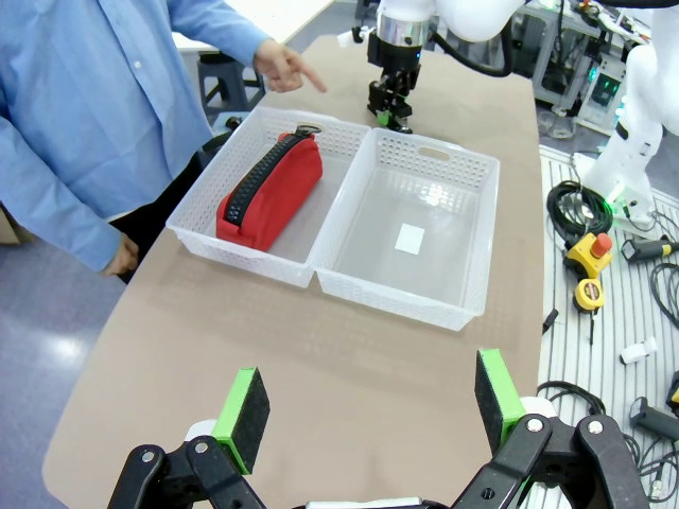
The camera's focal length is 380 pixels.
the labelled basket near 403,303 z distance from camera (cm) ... 47
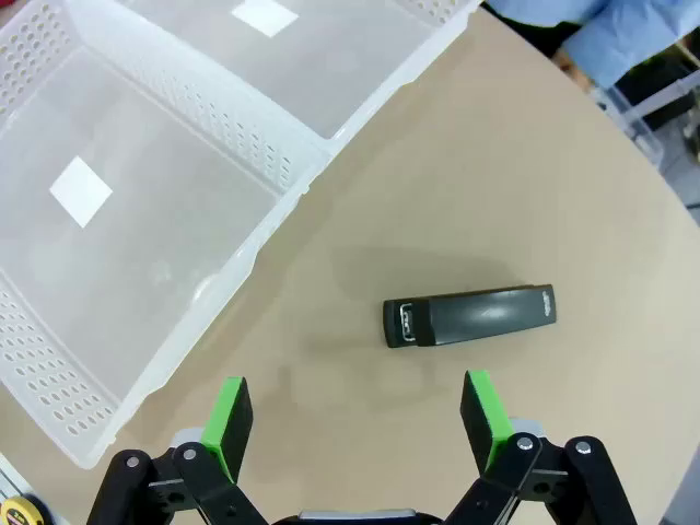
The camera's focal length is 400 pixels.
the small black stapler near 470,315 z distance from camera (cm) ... 22
